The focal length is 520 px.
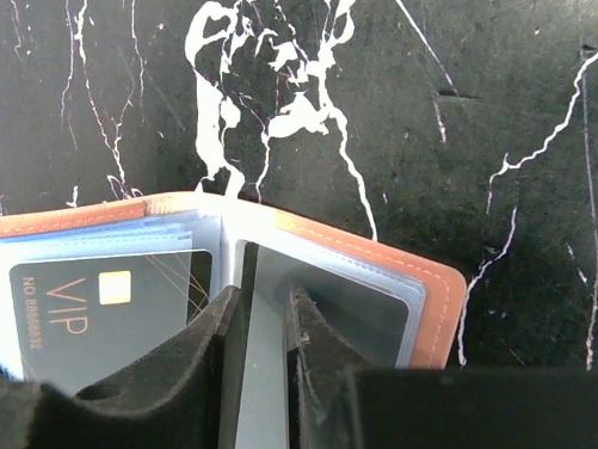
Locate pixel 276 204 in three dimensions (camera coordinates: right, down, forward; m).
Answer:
(-0.007, -0.006, 0.154)

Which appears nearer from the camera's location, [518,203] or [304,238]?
[518,203]

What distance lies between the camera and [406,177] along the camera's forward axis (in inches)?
5.14

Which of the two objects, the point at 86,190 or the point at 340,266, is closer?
the point at 340,266

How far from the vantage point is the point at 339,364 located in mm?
86

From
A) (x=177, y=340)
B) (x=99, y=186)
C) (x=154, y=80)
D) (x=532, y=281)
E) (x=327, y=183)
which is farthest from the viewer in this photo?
(x=99, y=186)

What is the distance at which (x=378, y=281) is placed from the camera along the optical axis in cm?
13.9

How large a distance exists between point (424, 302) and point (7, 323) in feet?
0.37

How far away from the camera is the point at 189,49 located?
0.16 metres

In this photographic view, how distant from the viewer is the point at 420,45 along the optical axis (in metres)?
0.12

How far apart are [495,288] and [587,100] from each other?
0.152 feet

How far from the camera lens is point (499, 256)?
0.405 feet

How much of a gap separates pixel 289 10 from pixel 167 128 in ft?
0.19

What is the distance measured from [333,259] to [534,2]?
77 millimetres

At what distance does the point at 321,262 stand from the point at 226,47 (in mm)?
67

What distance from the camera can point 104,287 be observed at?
145 mm

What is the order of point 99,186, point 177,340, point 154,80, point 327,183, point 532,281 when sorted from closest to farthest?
point 177,340, point 532,281, point 327,183, point 154,80, point 99,186

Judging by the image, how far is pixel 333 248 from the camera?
144 mm

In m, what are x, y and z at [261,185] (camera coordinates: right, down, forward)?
(-0.011, -0.011, 0.155)

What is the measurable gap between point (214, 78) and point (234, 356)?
8.1 cm

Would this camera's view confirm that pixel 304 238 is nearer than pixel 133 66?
Yes

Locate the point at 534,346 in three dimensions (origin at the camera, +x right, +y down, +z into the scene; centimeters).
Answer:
(5.7, 3.0, 12.5)

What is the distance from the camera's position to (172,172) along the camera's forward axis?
17.4cm
